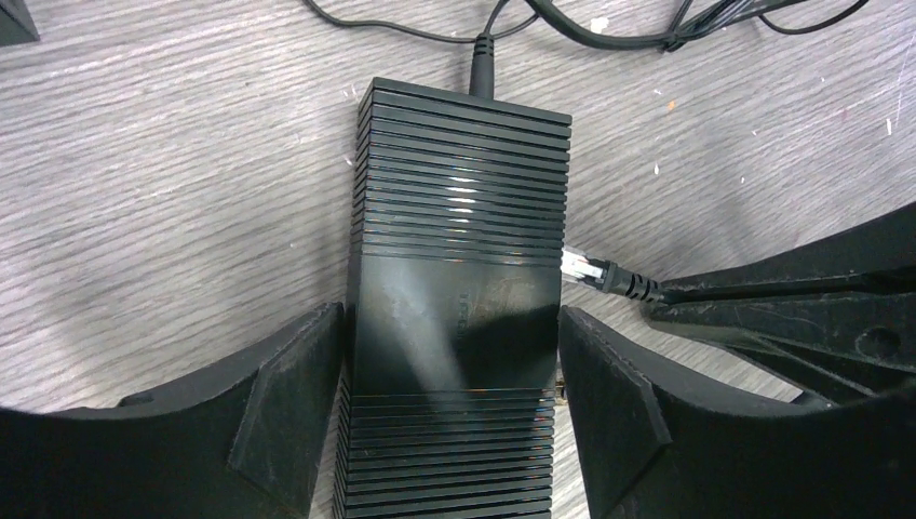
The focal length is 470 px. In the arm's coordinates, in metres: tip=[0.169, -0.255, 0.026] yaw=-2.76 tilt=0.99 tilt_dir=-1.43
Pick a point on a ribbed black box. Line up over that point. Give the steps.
Ribbed black box: pixel (462, 156)
Spot straight below the gripper: (450, 318)
Error right in the picture ≈ -0.003 m
Error up in the picture ≈ 0.047 m
Picture right, in the arm's axes = (cos(yaw), sin(yaw)) = (cos(-2.76), sin(-2.76)) = (-0.928, -0.372)
Picture up, in the arm's axes = (-sin(yaw), cos(yaw)) = (0.372, -0.928)
Move = error right × picture right + error up × picture up = -0.003 × (-0.928, -0.372) + 0.047 × (0.372, -0.928) = (0.020, -0.043) m
Goal = tip + move = (0.169, -0.255) + (0.020, -0.043) = (0.189, -0.298) m
Length of the move = √(0.020² + (-0.043)²) = 0.047 m
Lined up before moving (within 0.02 m)? 0.047 ≥ 0.02, so no
